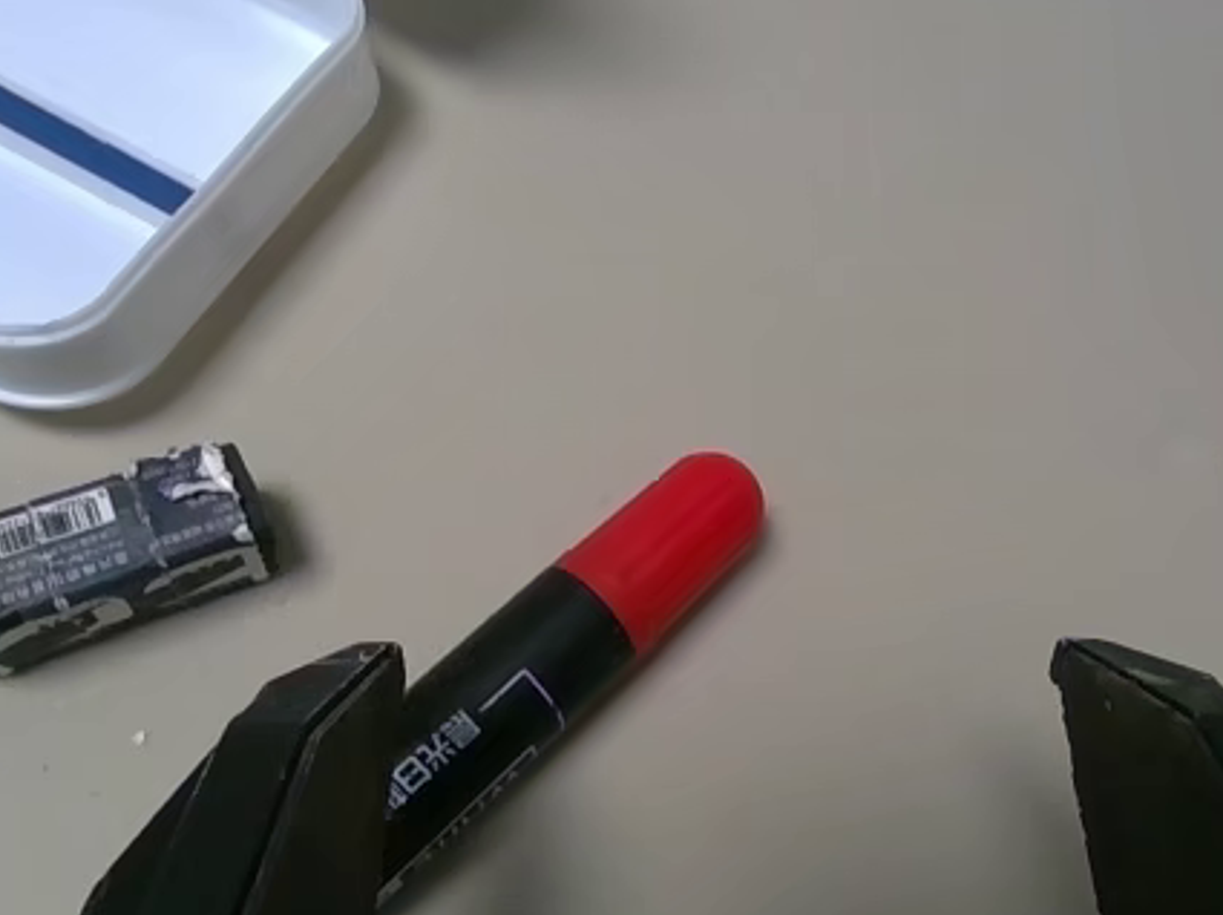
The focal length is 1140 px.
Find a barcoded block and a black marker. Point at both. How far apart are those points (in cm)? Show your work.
Barcoded block: pixel (93, 556), depth ≈ 14.7 cm
Black marker: pixel (530, 683), depth ≈ 14.9 cm
Difference in the image plane ≈ 5.9 cm
Depth difference = 14.9 − 14.7 = 0.2 cm
Straight-line distance = √(difference in the image plane² + depth difference²) = √(5.9² + 0.2²) = 5.9 cm
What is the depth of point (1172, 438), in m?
0.18
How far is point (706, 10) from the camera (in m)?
0.20
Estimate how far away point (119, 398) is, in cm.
16.6
